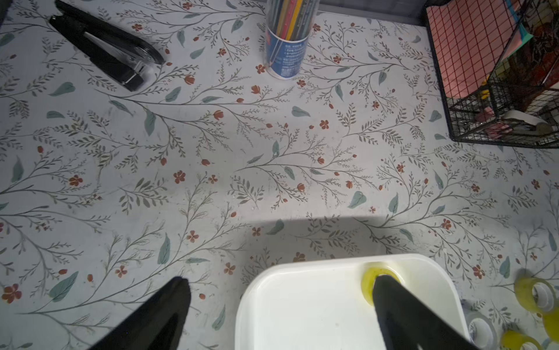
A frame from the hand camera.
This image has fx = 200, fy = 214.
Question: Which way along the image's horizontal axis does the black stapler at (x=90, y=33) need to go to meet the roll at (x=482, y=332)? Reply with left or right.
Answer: Right.

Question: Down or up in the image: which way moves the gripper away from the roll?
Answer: Up.

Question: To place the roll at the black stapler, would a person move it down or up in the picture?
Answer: Up.

